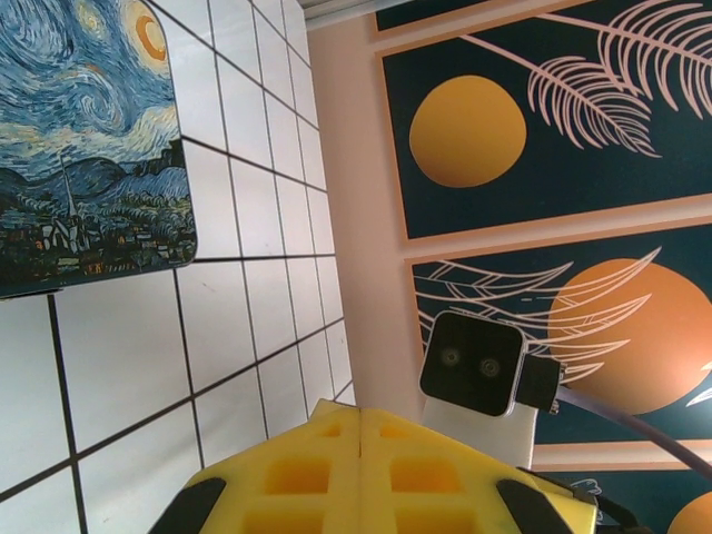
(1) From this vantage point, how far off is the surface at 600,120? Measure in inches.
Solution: Its depth is about 25.4 inches.
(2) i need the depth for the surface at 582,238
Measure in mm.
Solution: 657 millimetres, roughly.
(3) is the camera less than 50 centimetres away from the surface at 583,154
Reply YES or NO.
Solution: NO.
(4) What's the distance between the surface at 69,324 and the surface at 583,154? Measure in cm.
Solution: That's roughly 67.9 centimetres.
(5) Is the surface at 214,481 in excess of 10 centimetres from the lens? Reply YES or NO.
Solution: NO.
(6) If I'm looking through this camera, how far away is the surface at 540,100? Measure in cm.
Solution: It's roughly 66.5 centimetres from the lens.
